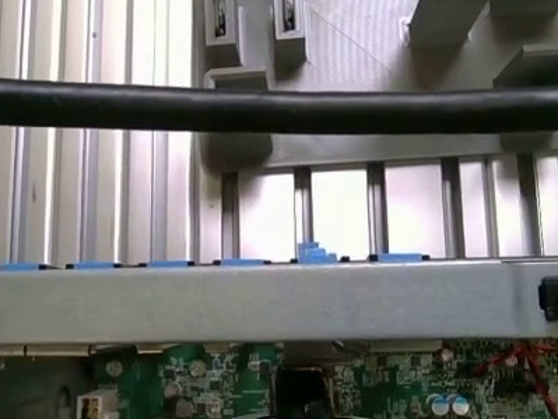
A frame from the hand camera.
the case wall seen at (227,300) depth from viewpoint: 0.119 metres.
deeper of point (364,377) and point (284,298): Point (364,377).
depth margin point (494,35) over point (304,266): 0.187 metres.
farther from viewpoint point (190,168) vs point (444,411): Point (190,168).
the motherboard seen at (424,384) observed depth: 0.258 metres.
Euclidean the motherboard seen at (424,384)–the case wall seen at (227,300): 0.173 metres.
